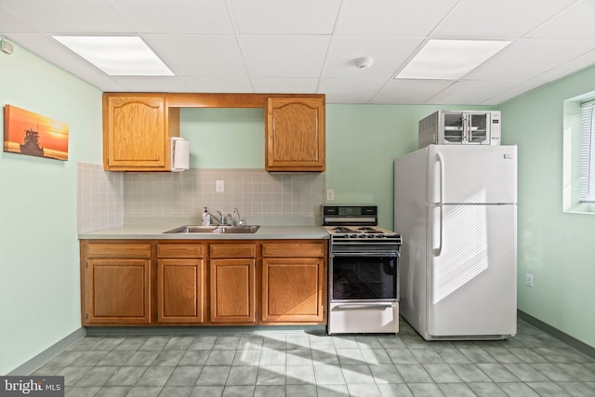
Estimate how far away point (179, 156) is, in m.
3.12
